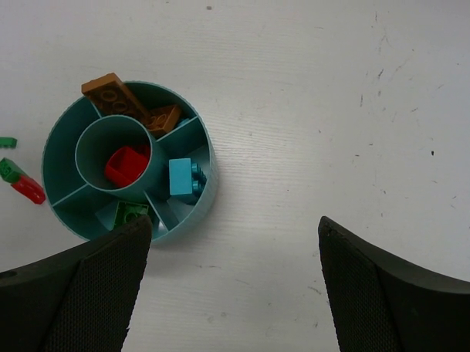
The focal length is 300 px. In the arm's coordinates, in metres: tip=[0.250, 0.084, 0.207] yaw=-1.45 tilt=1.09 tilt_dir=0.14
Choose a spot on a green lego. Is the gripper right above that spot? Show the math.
Green lego: pixel (10, 171)
Where the gripper would land: (246, 238)
Error right in the picture ≈ -0.270 m
Error up in the picture ≈ 0.072 m
Picture right, in the arm's axes = (cos(yaw), sin(yaw)) = (cos(-1.45), sin(-1.45)) = (0.121, -0.993)
Picture up, in the arm's axes = (-sin(yaw), cos(yaw)) = (0.993, 0.121)
Move = error right · picture right + error up · picture up = -0.270 · (0.121, -0.993) + 0.072 · (0.993, 0.121) = (0.039, 0.277) m
Goal = tip + move = (0.250, 0.084) + (0.039, 0.277) = (0.289, 0.361) m
Distance to move = √(0.039² + 0.277²) = 0.280 m
Lined up (within 0.02 m)? 0.280 ≥ 0.02, so no
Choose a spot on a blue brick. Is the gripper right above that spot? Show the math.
Blue brick: pixel (187, 177)
Where the gripper would land: (246, 238)
Error right in the picture ≈ -0.048 m
Error up in the picture ≈ 0.048 m
Picture right, in the arm's axes = (cos(yaw), sin(yaw)) = (cos(-1.45), sin(-1.45)) = (0.121, -0.993)
Picture up, in the arm's axes = (-sin(yaw), cos(yaw)) = (0.993, 0.121)
Move = error right · picture right + error up · picture up = -0.048 · (0.121, -0.993) + 0.048 · (0.993, 0.121) = (0.042, 0.053) m
Goal = tip + move = (0.250, 0.084) + (0.042, 0.053) = (0.292, 0.137) m
Distance to move = √(0.042² + 0.053²) = 0.068 m
Lined up (within 0.02 m)? 0.068 ≥ 0.02, so no
